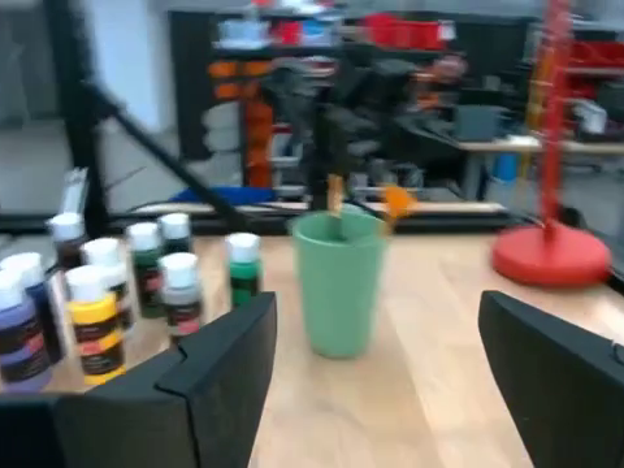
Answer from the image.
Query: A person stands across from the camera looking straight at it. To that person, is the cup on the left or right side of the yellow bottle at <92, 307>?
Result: left
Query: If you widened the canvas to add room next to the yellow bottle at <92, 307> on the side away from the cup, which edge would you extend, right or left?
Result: left
